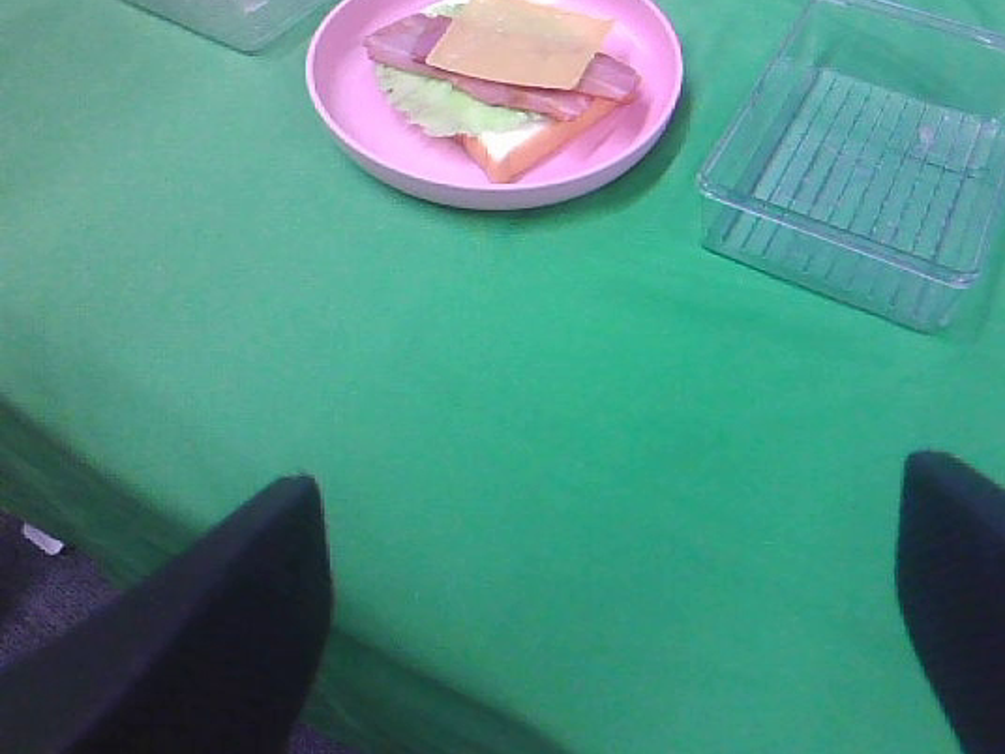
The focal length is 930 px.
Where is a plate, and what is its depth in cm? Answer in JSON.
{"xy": [409, 160], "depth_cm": 49.4}
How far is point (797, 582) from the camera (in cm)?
36.1
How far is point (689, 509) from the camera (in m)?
0.378
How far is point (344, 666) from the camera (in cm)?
37.0
